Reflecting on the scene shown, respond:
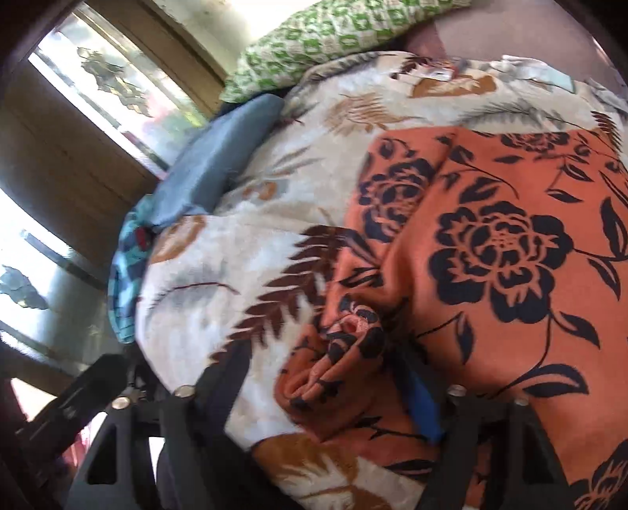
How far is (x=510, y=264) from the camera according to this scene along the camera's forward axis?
96mm

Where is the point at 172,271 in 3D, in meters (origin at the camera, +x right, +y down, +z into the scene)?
(-0.217, 0.021, 0.326)

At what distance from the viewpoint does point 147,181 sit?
0.78 metres

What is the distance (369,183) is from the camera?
166 mm

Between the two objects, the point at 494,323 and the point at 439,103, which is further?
the point at 439,103

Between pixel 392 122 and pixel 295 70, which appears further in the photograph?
pixel 295 70

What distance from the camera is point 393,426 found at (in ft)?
0.28

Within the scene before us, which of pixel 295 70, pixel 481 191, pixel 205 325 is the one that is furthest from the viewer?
pixel 295 70

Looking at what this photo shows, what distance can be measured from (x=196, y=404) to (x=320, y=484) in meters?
0.11

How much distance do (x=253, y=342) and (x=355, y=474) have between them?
12.7 centimetres

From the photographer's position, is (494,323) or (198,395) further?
(494,323)

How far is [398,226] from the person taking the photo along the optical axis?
0.14 m

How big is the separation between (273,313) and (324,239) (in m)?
0.07

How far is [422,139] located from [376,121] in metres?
0.15

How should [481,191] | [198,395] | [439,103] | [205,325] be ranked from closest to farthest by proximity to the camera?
[198,395] → [481,191] → [205,325] → [439,103]

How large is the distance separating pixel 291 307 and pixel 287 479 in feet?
0.44

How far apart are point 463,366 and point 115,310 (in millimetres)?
617

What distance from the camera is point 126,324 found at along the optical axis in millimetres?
371

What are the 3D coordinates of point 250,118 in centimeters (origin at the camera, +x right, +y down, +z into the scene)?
(-12.7, -27.7, 42.1)

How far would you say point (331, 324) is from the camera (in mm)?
127

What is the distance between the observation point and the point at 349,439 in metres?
0.09

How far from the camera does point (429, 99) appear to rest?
0.887 feet

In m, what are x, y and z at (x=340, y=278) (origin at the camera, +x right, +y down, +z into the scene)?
(0.016, 0.014, 0.141)
